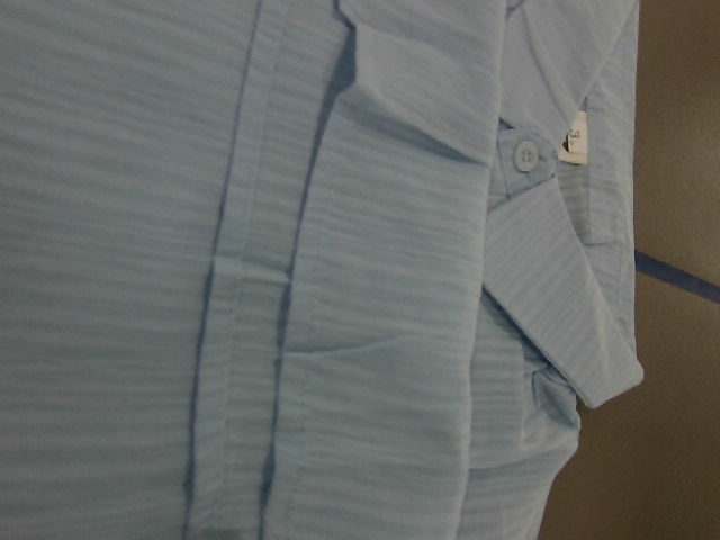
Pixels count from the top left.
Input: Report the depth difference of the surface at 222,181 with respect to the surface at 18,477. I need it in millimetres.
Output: around 29 millimetres
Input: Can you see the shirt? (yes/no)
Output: yes
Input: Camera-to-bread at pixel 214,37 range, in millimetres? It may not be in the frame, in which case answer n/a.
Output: n/a
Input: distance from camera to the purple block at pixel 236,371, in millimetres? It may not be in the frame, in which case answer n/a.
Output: n/a
